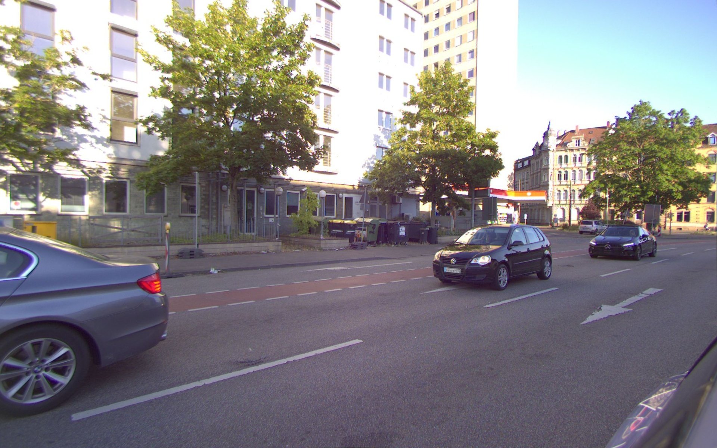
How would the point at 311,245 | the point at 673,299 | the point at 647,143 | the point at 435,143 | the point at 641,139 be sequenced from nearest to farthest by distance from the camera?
1. the point at 673,299
2. the point at 311,245
3. the point at 435,143
4. the point at 641,139
5. the point at 647,143

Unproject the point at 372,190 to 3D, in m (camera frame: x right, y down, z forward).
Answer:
(1.24, -1.85, 24.02)

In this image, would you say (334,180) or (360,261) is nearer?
(360,261)

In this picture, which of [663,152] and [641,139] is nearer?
[663,152]

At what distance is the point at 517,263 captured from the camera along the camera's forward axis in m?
8.77

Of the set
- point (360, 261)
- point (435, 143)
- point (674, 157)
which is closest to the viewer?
point (360, 261)

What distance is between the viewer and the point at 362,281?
363 inches

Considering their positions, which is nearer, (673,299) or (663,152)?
(673,299)

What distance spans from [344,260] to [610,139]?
50.1 metres

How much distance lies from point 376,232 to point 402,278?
11.0 metres

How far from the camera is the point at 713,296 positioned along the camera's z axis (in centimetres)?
743

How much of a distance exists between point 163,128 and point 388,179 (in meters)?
13.4

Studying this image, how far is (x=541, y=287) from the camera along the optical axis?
27.3ft

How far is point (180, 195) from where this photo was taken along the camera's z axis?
23.0 metres

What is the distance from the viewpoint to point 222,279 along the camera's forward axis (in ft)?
31.5

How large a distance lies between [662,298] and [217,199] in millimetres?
18794

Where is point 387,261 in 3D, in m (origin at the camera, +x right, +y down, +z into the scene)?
(1.27, 1.54, 14.15)

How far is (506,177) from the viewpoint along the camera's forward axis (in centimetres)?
6134

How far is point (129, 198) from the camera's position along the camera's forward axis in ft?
56.9

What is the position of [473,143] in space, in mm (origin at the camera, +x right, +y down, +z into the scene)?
(7213, -4440, 22358)

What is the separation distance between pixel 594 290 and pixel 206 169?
1466cm

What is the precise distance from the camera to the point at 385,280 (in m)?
9.31

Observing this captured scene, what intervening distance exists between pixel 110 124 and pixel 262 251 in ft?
38.5
